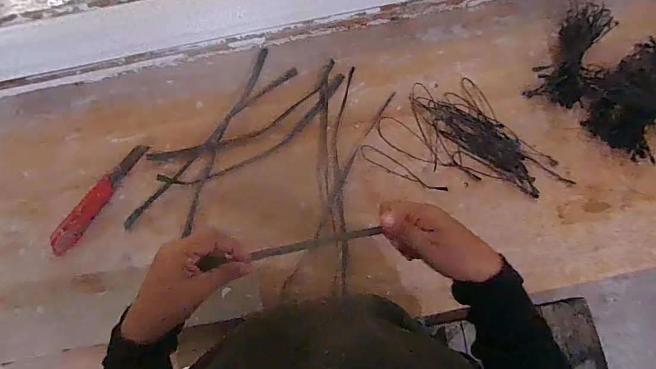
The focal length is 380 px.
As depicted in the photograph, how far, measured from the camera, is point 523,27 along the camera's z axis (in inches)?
24.83

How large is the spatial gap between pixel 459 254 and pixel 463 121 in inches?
12.08

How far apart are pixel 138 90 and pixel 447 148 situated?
504 millimetres

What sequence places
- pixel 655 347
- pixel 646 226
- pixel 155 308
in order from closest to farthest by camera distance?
pixel 155 308 → pixel 646 226 → pixel 655 347

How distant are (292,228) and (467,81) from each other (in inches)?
14.29

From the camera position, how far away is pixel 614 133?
0.58m

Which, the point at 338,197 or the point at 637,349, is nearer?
the point at 338,197

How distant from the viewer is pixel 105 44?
0.56 meters

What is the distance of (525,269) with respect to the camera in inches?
22.28

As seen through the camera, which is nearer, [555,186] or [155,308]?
[155,308]

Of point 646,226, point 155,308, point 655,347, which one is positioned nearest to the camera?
point 155,308

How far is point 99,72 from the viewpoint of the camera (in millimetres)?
584

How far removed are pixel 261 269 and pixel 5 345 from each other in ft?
1.14

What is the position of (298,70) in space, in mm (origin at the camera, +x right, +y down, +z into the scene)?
(-47, -183, 617)

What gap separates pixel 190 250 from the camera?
34.3cm

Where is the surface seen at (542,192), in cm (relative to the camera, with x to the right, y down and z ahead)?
(32.1, 1.2, 57.4)

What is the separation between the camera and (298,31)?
1.919 ft

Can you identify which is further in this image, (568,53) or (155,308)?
(568,53)

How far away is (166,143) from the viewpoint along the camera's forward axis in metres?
0.60

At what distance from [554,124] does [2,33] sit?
2.793 ft

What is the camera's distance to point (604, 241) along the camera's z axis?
55.9cm

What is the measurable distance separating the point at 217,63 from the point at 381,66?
0.27 metres

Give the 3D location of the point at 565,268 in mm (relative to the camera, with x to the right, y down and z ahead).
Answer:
(345, 121, 557)
